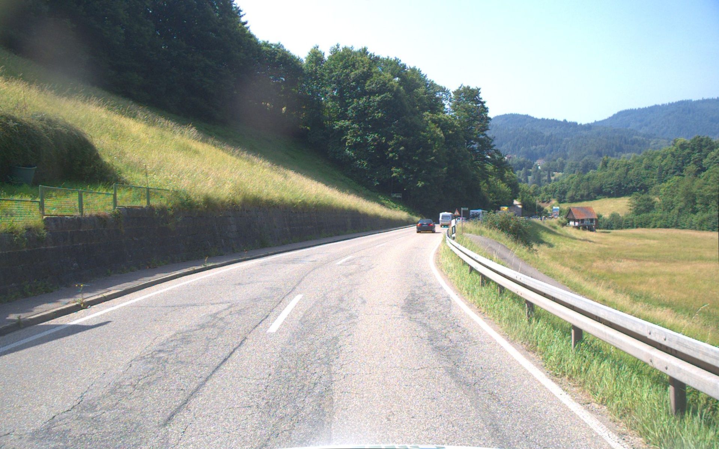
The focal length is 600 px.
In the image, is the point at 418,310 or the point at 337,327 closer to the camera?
the point at 337,327

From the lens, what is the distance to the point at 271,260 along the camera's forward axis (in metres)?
22.1

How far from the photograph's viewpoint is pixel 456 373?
237 inches

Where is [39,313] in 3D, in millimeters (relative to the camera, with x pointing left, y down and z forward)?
(5243, 1421, 9732)

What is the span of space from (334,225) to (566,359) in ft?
137

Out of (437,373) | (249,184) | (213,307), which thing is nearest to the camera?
(437,373)

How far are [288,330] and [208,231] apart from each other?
51.6ft

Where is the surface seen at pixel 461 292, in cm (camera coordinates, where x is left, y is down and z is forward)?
(-197, 140, 1241)

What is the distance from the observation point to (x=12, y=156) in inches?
682

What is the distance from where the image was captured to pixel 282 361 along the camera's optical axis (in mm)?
6612

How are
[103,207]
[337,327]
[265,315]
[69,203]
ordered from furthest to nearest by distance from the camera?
[103,207] → [69,203] → [265,315] → [337,327]

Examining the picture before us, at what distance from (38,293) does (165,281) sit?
391cm

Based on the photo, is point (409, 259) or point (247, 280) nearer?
point (247, 280)

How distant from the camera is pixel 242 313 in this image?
9815 mm

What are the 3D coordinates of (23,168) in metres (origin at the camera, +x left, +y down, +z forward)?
(10.18, -1.47, 17.99)

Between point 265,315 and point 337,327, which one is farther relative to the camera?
point 265,315

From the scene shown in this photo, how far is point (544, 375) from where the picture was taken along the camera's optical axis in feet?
19.9

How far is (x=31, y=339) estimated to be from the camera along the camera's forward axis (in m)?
7.88

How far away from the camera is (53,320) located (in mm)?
9533

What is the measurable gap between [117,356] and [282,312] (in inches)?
134

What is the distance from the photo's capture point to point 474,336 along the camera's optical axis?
26.2 ft

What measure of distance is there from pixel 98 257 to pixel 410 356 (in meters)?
10.8

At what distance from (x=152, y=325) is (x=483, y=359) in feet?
16.3
